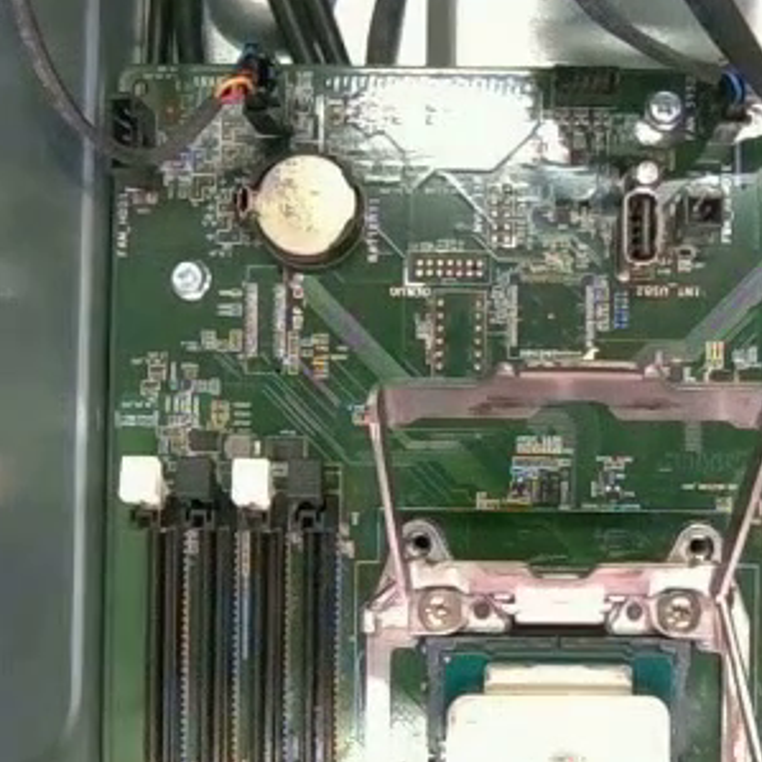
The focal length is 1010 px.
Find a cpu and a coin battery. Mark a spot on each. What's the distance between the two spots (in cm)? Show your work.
Cpu: at (528, 737), depth: about 18.6 cm
Coin battery: at (307, 207), depth: about 19.8 cm
Difference across the image: about 10.9 cm
Depth difference = 19.8 - 18.6 = 1.2 cm
Distance = sqrt(difference across the image^2 + depth difference^2) = sqrt(10.9^2 + 1.2^2) = 11.0 cm
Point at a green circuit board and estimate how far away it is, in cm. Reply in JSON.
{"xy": [475, 151], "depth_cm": 20.5}
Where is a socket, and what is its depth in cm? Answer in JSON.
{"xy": [554, 612], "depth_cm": 19.8}
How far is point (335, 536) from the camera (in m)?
0.201
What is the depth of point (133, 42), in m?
0.213
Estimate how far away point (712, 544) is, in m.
0.202
